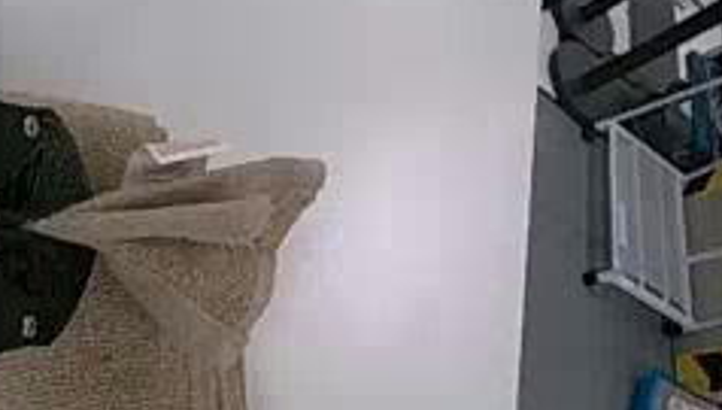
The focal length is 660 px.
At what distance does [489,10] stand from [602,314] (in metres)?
1.601

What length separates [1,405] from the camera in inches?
8.40

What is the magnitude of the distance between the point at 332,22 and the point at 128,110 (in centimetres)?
16.0

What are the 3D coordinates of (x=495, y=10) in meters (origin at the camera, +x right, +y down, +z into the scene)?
(0.101, -0.146, 0.508)

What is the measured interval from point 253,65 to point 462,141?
15.3 centimetres

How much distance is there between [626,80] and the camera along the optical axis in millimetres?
2411

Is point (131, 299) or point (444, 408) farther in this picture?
point (444, 408)

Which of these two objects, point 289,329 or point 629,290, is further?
point 629,290

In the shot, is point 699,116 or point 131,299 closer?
point 131,299

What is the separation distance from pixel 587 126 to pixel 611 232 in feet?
1.299

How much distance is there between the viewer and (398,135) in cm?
40.4

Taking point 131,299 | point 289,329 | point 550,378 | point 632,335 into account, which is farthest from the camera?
point 632,335

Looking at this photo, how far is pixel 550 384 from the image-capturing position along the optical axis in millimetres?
1689

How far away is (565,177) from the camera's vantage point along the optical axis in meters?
2.031

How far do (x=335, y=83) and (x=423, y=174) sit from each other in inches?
3.02

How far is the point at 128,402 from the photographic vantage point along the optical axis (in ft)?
0.800

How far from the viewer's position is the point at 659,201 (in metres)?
2.142

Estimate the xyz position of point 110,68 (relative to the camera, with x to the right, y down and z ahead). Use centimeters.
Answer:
(-11.7, -6.3, 30.0)

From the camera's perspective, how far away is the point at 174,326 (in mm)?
254

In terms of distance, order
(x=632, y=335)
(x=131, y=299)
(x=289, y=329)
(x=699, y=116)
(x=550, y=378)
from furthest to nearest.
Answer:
(x=699, y=116)
(x=632, y=335)
(x=550, y=378)
(x=289, y=329)
(x=131, y=299)

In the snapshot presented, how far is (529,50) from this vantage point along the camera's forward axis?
1.700ft

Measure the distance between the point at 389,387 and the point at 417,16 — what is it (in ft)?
0.814

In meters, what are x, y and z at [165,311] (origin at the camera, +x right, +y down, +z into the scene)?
(-0.076, 0.041, 0.249)
